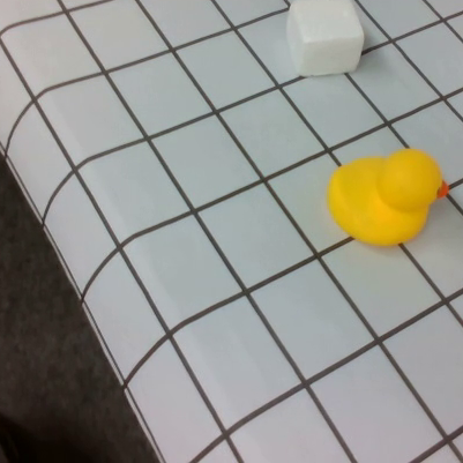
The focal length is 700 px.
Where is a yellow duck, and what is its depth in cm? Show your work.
Pixel: (385, 199)
Edge pixels: (330, 212), (448, 185)
Apparent size = sqrt((448 - 330)^2 + (212 - 185)^2) = 121 px
True size ≈ 5.8 cm
Depth = focal length * true size / apparent size = 700 * 5.8 / 121 = 33.6 cm
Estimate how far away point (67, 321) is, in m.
1.04
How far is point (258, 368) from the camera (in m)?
0.31
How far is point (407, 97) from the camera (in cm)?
40.4
